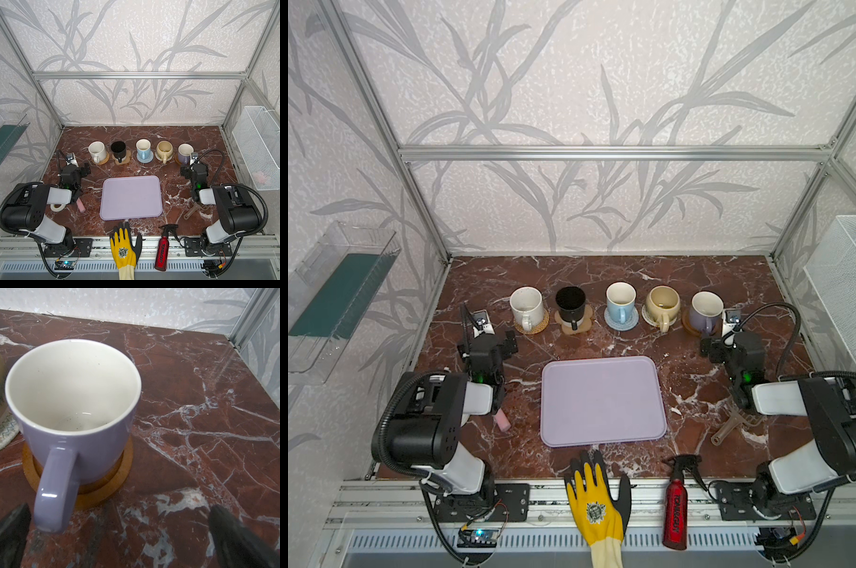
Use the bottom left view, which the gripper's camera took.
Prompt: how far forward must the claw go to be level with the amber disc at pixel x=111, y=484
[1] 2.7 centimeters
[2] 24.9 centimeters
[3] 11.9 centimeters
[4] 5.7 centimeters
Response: [4]

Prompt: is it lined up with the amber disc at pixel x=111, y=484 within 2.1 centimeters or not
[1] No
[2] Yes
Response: [1]

